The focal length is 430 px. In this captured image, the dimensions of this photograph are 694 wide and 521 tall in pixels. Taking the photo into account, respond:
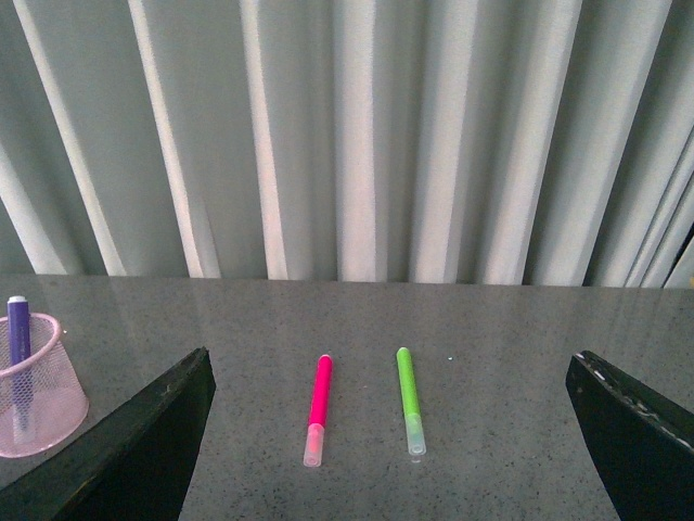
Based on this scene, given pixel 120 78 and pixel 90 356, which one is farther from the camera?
pixel 120 78

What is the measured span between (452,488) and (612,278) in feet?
1.457

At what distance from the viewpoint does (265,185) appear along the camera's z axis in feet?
1.911

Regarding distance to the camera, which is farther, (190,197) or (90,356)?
(190,197)

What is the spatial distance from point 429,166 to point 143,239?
44.5 centimetres

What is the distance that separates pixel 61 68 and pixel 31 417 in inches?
15.59

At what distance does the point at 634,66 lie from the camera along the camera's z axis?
1.565 ft

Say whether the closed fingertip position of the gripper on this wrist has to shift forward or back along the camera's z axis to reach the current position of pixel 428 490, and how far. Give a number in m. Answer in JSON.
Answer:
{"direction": "forward", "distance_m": 0.257}

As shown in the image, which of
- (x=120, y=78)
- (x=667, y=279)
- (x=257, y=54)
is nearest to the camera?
(x=257, y=54)

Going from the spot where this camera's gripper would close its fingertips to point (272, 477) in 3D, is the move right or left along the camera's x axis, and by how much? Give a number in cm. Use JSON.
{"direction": "left", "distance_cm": 7.2}

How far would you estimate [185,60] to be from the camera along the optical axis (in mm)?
521

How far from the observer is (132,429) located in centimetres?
7.2

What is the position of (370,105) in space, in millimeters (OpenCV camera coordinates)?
(28, -193, 520)

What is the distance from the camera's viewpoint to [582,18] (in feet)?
1.619

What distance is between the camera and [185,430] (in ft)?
0.283

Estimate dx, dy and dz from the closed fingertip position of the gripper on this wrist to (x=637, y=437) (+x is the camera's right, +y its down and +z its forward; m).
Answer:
(0.045, 0.009, -0.023)

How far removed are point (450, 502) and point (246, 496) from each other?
167 millimetres

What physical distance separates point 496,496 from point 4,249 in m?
0.791

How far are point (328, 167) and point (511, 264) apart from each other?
0.300 meters

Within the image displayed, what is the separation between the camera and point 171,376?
86mm

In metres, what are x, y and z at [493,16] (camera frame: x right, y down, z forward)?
(0.167, -0.284, 0.489)

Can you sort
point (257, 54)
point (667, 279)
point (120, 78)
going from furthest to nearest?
point (667, 279) > point (120, 78) > point (257, 54)

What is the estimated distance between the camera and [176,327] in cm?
55.9

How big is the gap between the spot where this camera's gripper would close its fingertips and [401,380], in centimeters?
37.4

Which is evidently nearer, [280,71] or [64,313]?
[280,71]

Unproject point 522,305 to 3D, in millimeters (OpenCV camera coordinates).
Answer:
(244, 55, 601)

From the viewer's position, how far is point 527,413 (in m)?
0.427
